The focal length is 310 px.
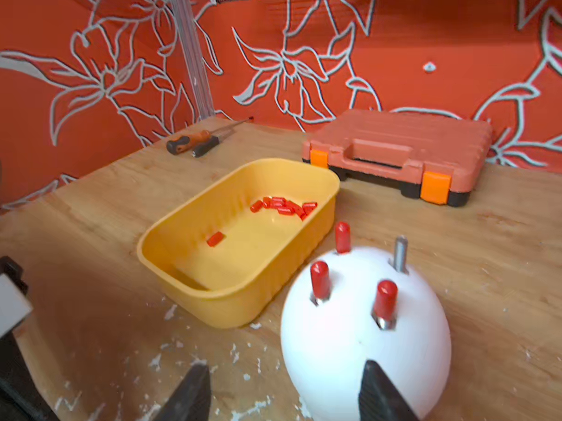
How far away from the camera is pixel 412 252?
0.381 metres

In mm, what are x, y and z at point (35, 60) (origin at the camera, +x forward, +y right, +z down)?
(623, -493, -281)

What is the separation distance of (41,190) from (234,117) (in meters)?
0.501

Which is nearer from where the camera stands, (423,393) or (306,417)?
(423,393)

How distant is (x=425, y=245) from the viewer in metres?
0.387

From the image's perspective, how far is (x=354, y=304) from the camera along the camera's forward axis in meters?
0.191

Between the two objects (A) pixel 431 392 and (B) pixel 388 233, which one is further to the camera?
(B) pixel 388 233

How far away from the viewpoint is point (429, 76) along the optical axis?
1.822ft

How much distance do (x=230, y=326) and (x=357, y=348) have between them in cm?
17.3

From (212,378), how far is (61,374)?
155mm

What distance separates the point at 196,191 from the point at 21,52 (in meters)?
0.433

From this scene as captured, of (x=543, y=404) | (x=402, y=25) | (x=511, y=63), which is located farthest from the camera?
(x=402, y=25)

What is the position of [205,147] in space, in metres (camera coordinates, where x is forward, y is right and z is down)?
(0.709, -0.173, -0.134)

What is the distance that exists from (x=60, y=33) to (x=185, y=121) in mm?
347

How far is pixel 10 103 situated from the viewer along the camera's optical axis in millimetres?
611

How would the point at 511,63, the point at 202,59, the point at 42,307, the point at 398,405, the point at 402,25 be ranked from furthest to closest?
the point at 202,59 > the point at 402,25 > the point at 511,63 > the point at 42,307 > the point at 398,405

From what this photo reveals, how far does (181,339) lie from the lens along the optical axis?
32.8cm

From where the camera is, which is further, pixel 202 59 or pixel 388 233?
pixel 202 59

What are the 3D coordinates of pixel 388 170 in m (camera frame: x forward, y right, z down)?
(0.461, 0.161, -0.057)

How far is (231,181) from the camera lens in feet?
1.521

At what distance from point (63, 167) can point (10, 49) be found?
23.0 centimetres

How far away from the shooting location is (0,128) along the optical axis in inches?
23.95

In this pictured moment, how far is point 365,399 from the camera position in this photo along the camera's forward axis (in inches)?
3.68
